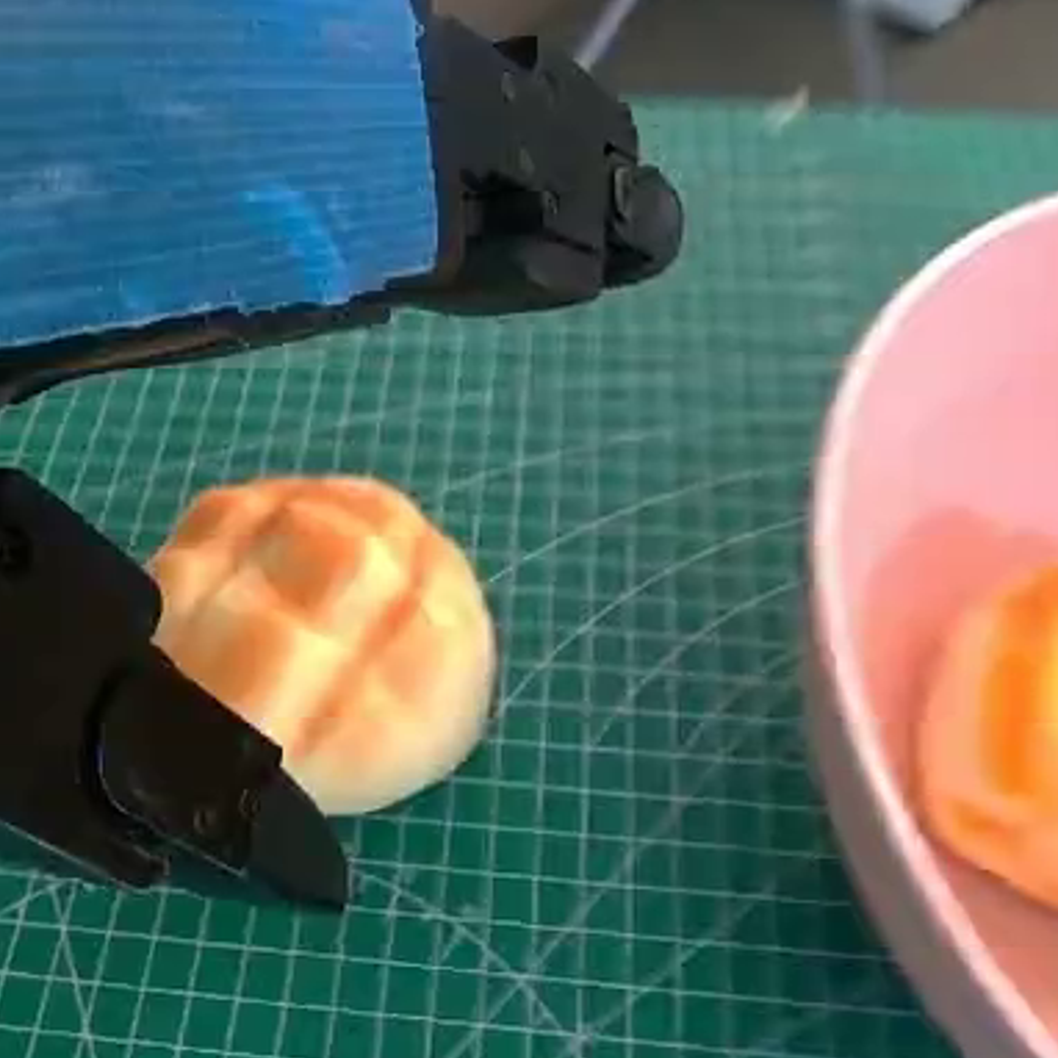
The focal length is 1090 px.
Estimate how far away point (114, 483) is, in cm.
29.1
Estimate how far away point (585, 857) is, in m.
0.232
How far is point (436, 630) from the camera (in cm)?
21.1
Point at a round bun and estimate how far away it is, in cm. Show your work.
Pixel: (330, 638)
Edge pixels: (204, 491), (467, 753)
Span in pixels = sqrt((467 - 204)^2 + (753 - 491)^2) = 371 px
True span ≈ 7.6 cm
Distance from the camera = focal length * true span / span in pixels = 1090 * 7.6 / 371 = 22.3 cm
